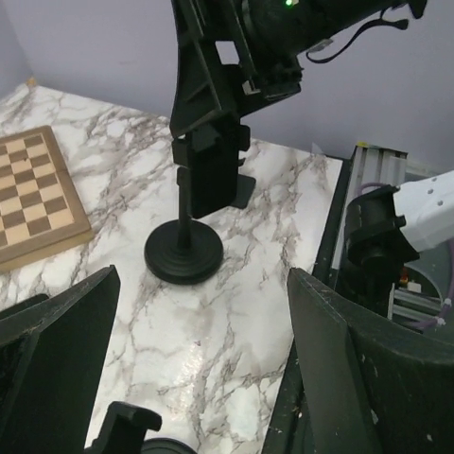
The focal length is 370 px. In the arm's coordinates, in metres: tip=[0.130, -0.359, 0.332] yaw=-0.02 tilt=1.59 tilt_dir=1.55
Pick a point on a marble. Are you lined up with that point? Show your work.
Marble: pixel (198, 354)
Where the gripper would land if it went straight down: (205, 445)
Gap right in the image ≈ -0.011 m
Gap up in the image ≈ 0.099 m
Image right, in the arm's axes = (cos(yaw), sin(yaw)) = (cos(-0.02), sin(-0.02)) = (1.000, -0.020)
Image up, in the arm's axes = (-sin(yaw), cos(yaw)) = (0.020, 1.000)
Move = gap right * image right + gap up * image up = -0.011 * (1.000, -0.020) + 0.099 * (0.020, 1.000) = (-0.009, 0.099) m
Target = tip + move = (0.130, -0.359) + (-0.009, 0.099) = (0.121, -0.260) m
Distance to move = sqrt((-0.009)^2 + 0.099^2) = 0.099 m
Lined up (within 0.02 m)? 0.099 >= 0.02, so no
